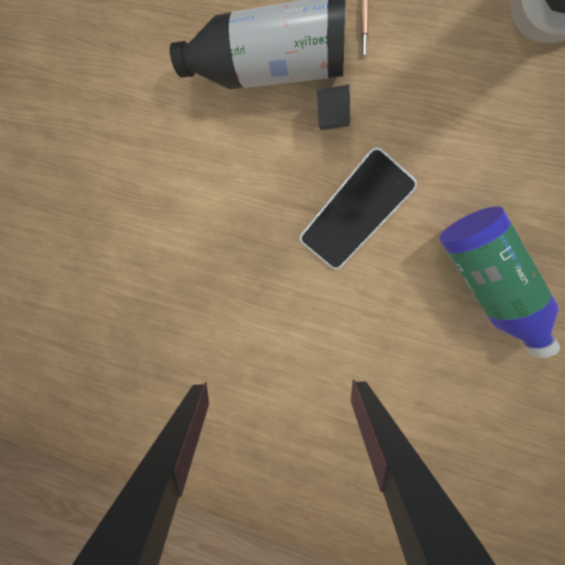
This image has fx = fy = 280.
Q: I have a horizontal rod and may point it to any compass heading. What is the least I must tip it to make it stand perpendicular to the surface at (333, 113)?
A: 90°
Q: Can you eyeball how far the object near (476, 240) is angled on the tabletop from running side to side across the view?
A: 52°
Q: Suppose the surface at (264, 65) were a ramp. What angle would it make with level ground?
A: 44°
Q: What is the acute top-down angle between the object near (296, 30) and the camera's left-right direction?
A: 3°
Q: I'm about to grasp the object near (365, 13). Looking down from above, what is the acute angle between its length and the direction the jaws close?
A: 86°
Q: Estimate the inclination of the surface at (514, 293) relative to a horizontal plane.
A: 8°
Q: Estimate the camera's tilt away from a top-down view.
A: 24°
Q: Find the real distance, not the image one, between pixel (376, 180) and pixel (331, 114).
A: 8.8 cm
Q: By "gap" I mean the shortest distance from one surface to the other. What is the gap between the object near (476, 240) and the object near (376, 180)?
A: 5.8 cm
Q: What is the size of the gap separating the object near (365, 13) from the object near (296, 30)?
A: 1.6 cm
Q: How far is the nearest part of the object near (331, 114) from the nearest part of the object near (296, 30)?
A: 0.9 cm
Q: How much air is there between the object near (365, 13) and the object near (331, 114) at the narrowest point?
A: 3.3 cm
